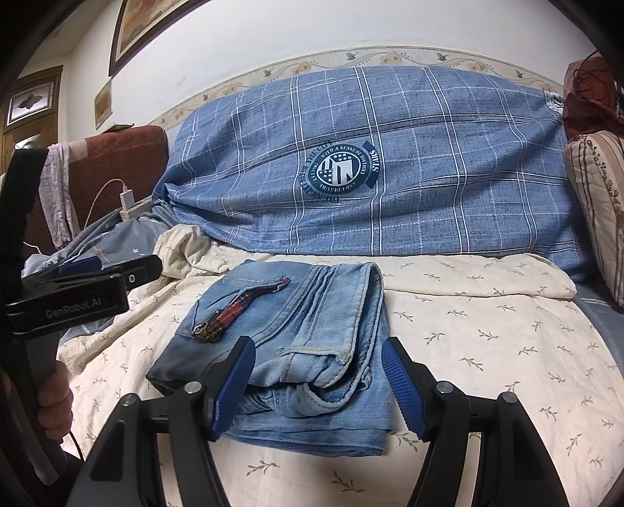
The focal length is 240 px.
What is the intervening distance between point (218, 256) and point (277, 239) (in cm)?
13.4

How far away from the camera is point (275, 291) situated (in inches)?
10.06

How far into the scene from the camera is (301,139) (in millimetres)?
455

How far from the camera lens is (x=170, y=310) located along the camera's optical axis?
1.151 ft

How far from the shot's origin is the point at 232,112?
475mm

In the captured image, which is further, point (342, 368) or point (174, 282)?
point (174, 282)

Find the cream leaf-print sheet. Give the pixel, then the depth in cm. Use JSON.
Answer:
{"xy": [488, 335], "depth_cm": 21.2}

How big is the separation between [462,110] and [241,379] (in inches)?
21.99

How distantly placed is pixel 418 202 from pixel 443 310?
0.209 metres

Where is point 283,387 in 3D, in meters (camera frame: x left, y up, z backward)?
(0.024, -0.083, -0.163)

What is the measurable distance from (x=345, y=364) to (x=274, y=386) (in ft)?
0.189

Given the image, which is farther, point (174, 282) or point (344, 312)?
point (174, 282)

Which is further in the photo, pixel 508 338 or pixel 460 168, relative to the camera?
pixel 460 168

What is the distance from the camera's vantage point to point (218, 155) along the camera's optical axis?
0.522 meters

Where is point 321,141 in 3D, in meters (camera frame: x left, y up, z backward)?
(-0.012, 0.279, -0.446)

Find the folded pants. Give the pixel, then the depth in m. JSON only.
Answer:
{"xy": [312, 332], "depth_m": 0.210}

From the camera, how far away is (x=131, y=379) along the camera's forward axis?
218 millimetres

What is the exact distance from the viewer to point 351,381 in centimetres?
15.9

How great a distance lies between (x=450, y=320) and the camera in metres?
0.248
